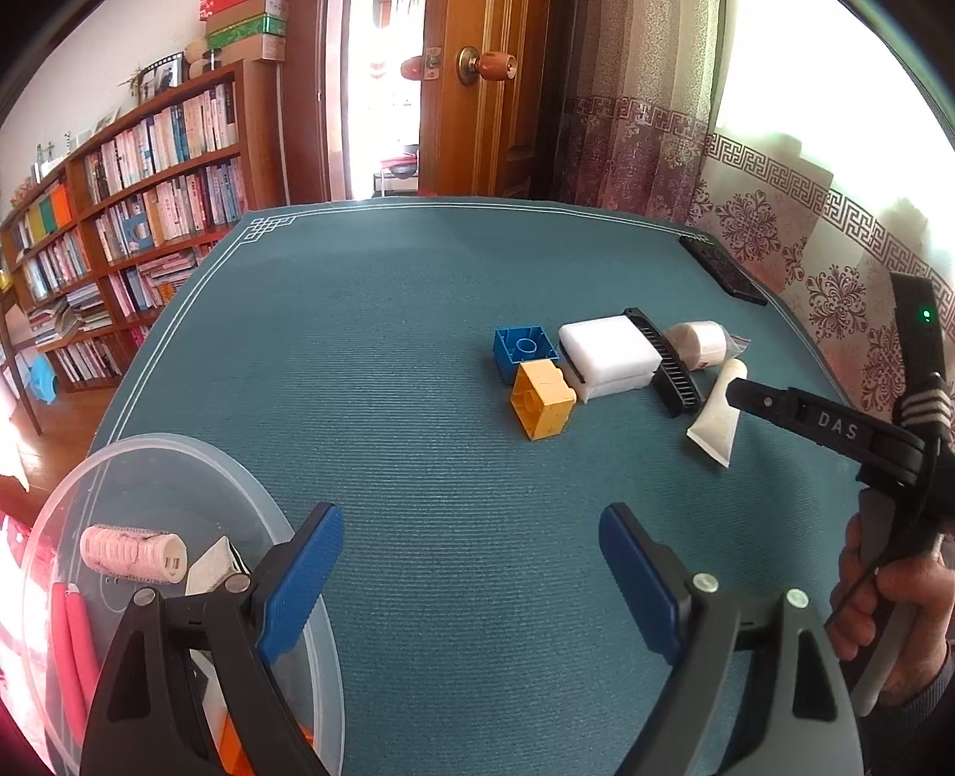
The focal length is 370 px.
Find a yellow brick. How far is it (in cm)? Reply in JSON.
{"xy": [542, 402], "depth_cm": 18.1}
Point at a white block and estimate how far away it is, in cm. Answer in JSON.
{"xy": [609, 354], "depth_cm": 21.3}
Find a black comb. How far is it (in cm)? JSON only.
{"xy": [666, 365], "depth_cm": 23.3}
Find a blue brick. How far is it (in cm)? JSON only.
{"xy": [524, 350], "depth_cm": 22.7}
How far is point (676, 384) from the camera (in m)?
0.223
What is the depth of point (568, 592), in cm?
14.7
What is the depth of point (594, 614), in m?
0.140
